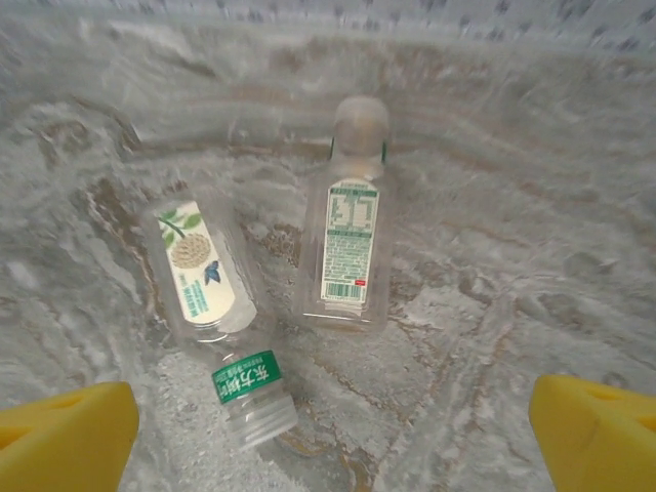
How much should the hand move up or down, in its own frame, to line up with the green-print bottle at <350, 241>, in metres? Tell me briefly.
It's 0.03 m down.
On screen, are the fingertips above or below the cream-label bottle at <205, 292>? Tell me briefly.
In the picture, the fingertips are below the cream-label bottle at <205, 292>.
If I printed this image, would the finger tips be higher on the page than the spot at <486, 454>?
Yes.
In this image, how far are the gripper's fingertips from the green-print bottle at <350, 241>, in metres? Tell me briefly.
That's about 0.15 m.
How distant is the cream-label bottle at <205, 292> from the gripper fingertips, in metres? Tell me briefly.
roughly 0.16 m
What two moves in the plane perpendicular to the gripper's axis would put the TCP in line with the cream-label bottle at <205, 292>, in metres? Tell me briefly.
The gripper should go 0.07 m left and 0.05 m down.
